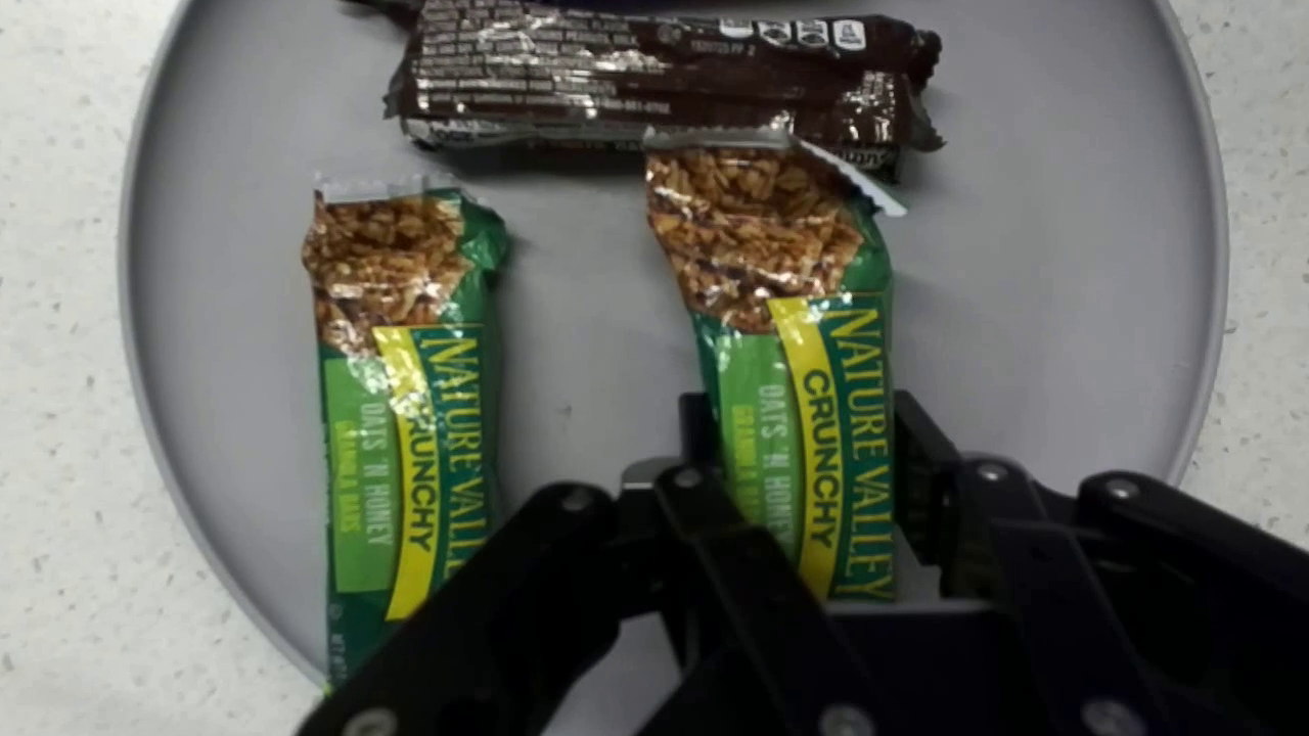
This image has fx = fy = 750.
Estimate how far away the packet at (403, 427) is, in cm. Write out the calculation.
True span ~ 3.7 cm
Edges: (324, 433), (494, 422)
Span in pixels = sqrt((494 - 324)**2 + (433 - 422)**2) = 170 px
Depth = focal length * true span / span in pixels = 750 * 3.7 / 170 = 16.3 cm
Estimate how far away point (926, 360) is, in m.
0.19
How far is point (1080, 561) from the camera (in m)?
0.09
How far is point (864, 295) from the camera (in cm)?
15.0
